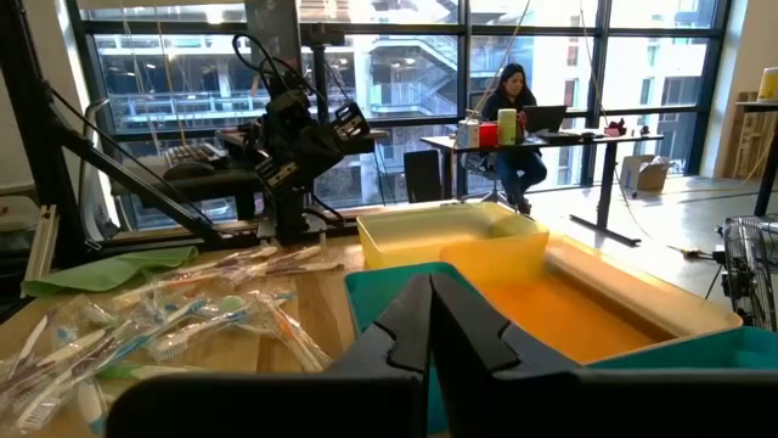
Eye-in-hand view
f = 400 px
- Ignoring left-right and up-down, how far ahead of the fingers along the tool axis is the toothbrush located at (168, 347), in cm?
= 22.7
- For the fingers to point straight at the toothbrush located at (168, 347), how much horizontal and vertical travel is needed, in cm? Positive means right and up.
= [-24.2, -20.5]
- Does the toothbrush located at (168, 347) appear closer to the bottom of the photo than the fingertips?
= yes
